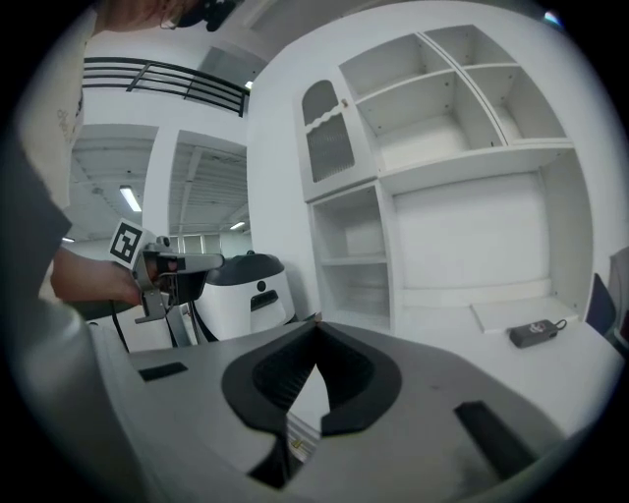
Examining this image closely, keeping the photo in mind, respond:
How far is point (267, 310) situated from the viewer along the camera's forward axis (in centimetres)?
72.0

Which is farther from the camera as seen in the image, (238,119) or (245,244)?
(245,244)

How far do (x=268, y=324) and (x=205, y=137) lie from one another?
6.271 ft

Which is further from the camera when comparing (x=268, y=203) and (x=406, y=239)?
(x=268, y=203)

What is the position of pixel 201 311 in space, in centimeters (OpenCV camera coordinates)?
(-55.2, 31.2, 58.0)

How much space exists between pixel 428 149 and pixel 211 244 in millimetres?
7264

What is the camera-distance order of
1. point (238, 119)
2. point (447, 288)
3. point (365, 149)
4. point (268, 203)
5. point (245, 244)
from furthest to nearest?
point (245, 244) → point (238, 119) → point (268, 203) → point (447, 288) → point (365, 149)

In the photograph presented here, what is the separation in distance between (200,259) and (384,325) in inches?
22.14

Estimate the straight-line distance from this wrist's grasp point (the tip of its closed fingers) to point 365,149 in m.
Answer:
0.51

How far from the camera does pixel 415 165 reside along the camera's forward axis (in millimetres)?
343

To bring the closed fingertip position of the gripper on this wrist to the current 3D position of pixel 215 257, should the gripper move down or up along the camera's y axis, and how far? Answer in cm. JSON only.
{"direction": "up", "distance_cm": 3.6}

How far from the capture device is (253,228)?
144.3 cm

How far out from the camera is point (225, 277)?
1.952 ft

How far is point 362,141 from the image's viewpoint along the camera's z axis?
41.3cm

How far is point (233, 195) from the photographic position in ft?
10.82

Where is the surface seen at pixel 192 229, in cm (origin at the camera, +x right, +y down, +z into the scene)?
(-493.8, -73.1, 487.5)

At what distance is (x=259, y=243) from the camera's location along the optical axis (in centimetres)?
137.4

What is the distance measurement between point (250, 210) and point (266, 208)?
349mm

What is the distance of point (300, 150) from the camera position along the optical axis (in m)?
0.58

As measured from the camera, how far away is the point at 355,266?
2.477 feet

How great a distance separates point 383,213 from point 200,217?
5568 millimetres

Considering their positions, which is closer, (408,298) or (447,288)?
(447,288)

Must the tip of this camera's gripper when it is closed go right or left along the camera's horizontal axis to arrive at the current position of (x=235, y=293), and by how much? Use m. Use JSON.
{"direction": "left", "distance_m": 0.354}

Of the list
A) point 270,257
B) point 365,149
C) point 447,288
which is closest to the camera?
point 365,149

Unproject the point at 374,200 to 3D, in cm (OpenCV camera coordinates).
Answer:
(26.3, -20.8, 61.6)

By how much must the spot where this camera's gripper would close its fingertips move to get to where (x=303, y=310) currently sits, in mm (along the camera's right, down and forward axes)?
(-87, 419, 941)

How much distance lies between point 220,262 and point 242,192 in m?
3.63
